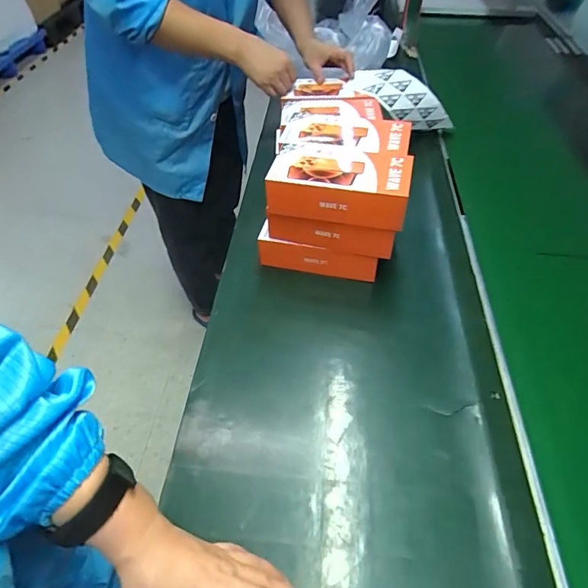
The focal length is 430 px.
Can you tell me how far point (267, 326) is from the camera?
0.61m

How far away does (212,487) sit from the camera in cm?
45.0

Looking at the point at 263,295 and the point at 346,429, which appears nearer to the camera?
the point at 346,429

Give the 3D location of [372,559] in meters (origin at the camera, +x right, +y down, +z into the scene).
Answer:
(0.076, 0.257, 0.412)

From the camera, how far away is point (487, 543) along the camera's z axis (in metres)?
0.42

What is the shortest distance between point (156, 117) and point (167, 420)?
0.86m

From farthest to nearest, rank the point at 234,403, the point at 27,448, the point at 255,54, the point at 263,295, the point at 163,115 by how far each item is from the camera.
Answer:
the point at 163,115 → the point at 255,54 → the point at 263,295 → the point at 234,403 → the point at 27,448

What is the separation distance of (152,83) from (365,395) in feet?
2.81

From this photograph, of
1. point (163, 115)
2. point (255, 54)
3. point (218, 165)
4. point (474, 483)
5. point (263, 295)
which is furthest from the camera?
point (218, 165)

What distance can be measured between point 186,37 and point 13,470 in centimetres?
82.6

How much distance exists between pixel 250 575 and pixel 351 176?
0.44 meters

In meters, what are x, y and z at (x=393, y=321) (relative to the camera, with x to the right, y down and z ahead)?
(0.140, 0.038, 0.597)

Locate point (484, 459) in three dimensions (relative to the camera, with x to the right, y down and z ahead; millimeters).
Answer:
(211, 184, 471)

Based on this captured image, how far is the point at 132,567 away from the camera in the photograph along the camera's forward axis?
12.18 inches

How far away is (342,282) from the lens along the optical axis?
26.05 inches

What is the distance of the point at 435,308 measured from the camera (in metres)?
0.60

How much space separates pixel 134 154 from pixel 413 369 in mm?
875

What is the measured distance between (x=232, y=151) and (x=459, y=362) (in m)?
0.97

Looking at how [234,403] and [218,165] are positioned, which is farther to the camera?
[218,165]

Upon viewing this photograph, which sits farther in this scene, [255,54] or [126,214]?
[126,214]

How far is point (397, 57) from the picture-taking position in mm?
1211

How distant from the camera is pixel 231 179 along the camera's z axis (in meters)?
1.32

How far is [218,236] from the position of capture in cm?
118.5
